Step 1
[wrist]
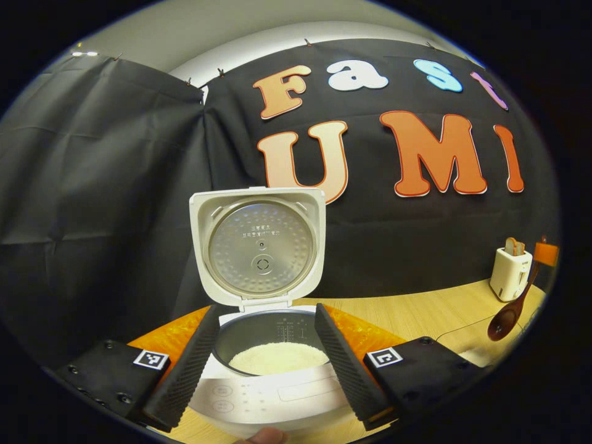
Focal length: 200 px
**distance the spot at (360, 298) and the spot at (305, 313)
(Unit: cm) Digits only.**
40.6

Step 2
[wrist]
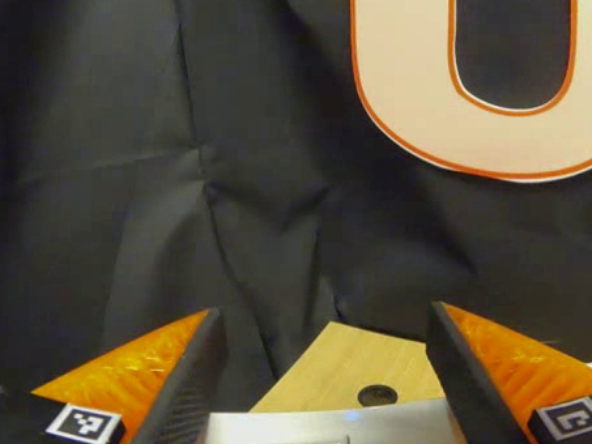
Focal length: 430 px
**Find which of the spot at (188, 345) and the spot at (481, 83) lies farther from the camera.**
spot at (481, 83)

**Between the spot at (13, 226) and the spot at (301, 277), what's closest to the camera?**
spot at (13, 226)

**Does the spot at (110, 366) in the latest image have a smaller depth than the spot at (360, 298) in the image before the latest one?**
Yes

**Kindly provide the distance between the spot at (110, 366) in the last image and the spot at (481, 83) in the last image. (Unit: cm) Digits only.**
39.0

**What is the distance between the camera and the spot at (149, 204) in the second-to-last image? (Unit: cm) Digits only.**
59.2

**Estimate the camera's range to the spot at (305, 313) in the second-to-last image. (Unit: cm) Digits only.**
35.3

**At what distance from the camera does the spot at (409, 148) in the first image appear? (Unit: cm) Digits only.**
51.8

